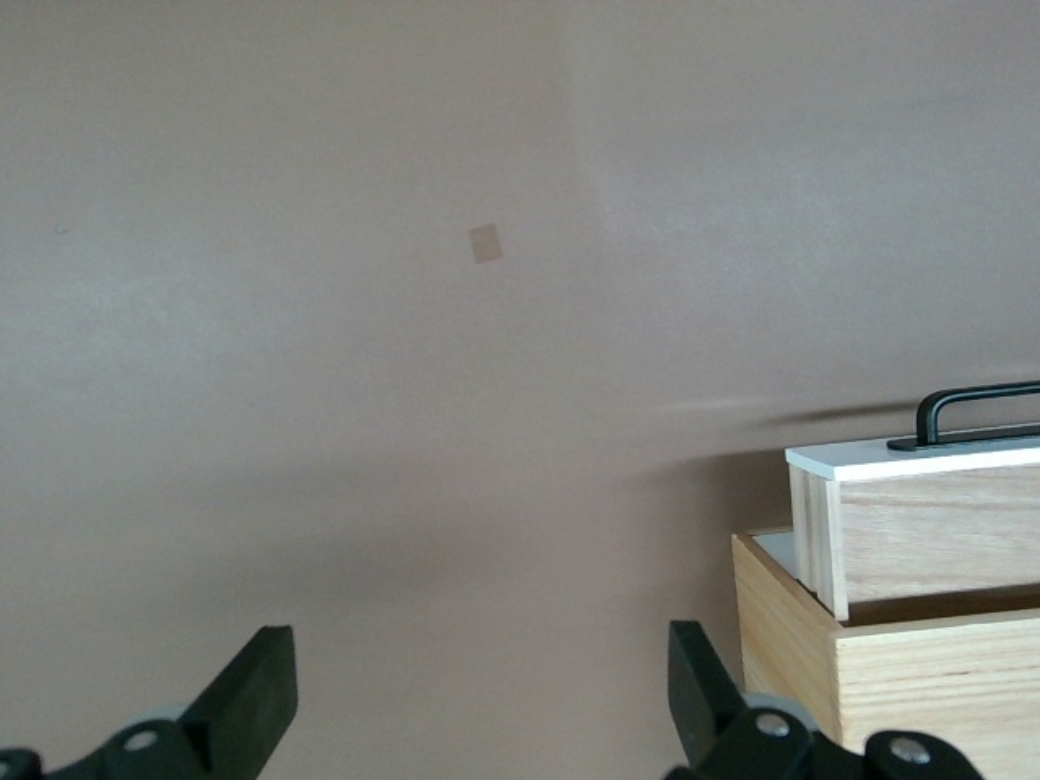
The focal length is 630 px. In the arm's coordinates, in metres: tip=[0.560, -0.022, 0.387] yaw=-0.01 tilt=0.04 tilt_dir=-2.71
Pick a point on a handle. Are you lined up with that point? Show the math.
Handle: pixel (936, 402)
Where the gripper would land: (528, 421)
Offset right in the picture ~ 0.261 m
Offset up in the picture ~ 0.030 m
Picture right, in the arm's axes = (cos(yaw), sin(yaw)) = (cos(-0.01), sin(-0.01)) = (1.000, -0.010)
Picture up, in the arm's axes = (-sin(yaw), cos(yaw)) = (0.010, 1.000)
Move = offset right * picture right + offset up * picture up = 0.261 * (1.000, -0.010) + 0.030 * (0.010, 1.000) = (0.261, 0.027) m
Target = tip + move = (0.560, -0.022) + (0.261, 0.027) = (0.821, 0.005) m
Length of the move = sqrt(0.261**2 + 0.027**2) = 0.262 m
Lined up (within 0.02 m)? 0.262 >= 0.02, so no
